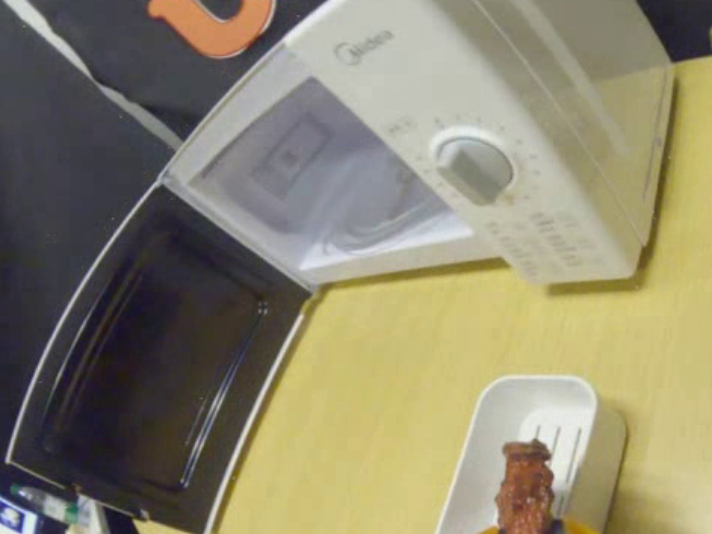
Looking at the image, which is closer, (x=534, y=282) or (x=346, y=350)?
(x=534, y=282)

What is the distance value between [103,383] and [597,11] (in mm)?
549

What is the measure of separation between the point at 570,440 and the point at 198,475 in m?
0.414

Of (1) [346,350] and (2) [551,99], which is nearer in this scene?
(2) [551,99]

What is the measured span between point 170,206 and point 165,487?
329mm

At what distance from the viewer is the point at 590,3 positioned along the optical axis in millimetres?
246

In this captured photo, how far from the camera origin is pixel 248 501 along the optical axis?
1.433 feet

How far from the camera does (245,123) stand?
34.8 centimetres

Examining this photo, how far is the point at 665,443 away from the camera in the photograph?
18.4 cm

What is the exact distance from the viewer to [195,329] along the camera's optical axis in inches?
19.93

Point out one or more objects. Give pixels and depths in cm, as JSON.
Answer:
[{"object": "white microwave", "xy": [460, 109], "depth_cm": 20.2}, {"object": "small white tray", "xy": [511, 413], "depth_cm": 23.0}]

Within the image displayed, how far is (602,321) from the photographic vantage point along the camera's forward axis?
26.4 cm

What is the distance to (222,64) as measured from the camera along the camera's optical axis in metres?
0.862

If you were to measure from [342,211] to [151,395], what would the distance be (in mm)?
305

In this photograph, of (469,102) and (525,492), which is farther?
(469,102)

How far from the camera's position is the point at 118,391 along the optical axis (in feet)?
1.460

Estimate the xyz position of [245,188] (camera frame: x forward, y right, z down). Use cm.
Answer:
(53.5, -12.9, -10.1)

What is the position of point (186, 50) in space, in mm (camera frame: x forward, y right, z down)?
(853, -383, -497)
